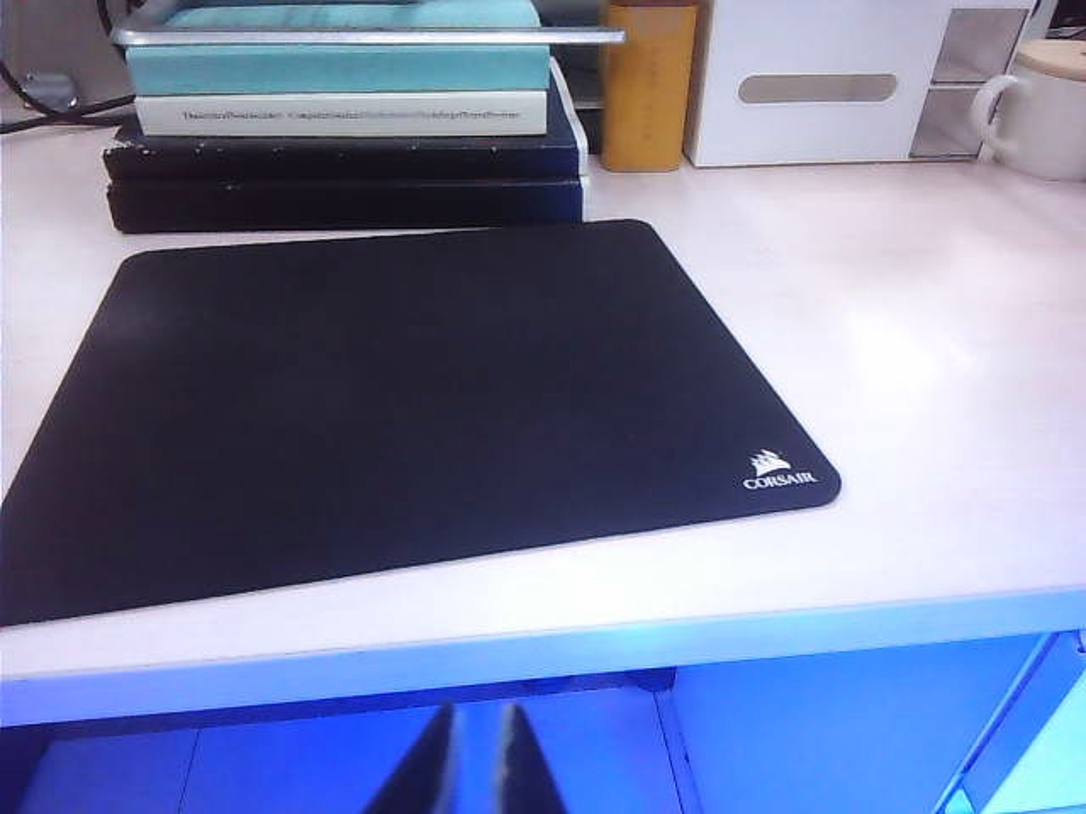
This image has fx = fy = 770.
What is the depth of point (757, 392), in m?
0.352
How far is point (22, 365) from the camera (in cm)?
35.8
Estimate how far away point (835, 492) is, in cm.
30.1
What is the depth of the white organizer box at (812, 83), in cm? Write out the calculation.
True size ~ 21.6 cm
Edge pixels: (693, 83), (981, 83)
Size in the image = 981 - 693 = 288 px
Distance from the camera = focal length * true size / size in the image = 770 * 21.6 / 288 = 57.8 cm
